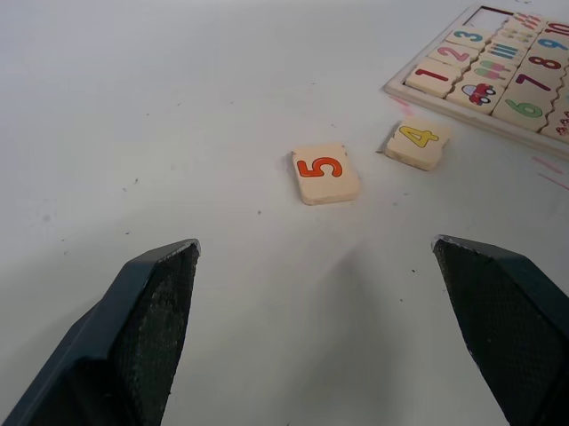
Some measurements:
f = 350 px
- How far back from the surface at (420, 182) is the surface at (432, 52) along the optical axis in centimeters? No need to be exact. Leave out the unit.
= 8
- Guess how far the surface at (248, 375) is from the lens. (Unit: centimeters) No need to be exact. Leave out the unit.
= 11
- Give me the direct distance from the surface at (447, 114) to the surface at (323, 201). (Unit: centimeters) No need to be exact. Leave out the unit.
= 11
- Q: distance between the surface at (420, 182) and the surface at (245, 319) in centimeters? No need to be exact. Leave out the unit.
= 11
- Say whether the surface at (478, 31) is located less than 60cm from the camera that shot this.
= Yep
